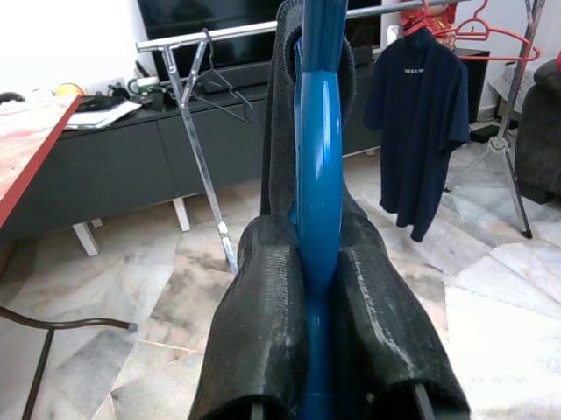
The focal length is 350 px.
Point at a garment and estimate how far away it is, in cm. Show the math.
Position in the image: (417, 104)
Edges: (414, 33), (420, 241)
Apparent size = √((420 − 414)² + (241 − 33)²) = 208 px
Actual size ≈ 66.3 cm
Distance from the camera = focal length × actual size / apparent size = 350 × 66.3 / 208 = 111.6 cm
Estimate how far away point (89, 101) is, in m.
1.22
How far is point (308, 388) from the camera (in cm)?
6.5
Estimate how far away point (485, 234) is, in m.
1.32
